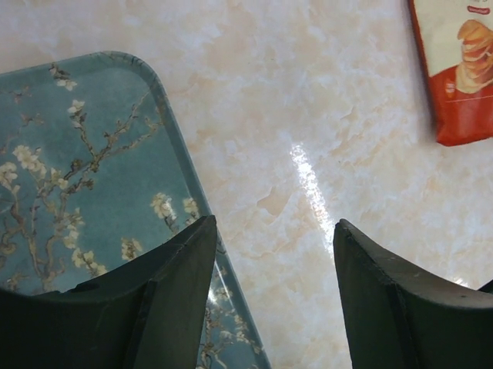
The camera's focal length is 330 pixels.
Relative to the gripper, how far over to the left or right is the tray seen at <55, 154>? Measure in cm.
20.4 centimetres to the left
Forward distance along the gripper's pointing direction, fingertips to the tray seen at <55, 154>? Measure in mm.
Approx. 141 millimetres
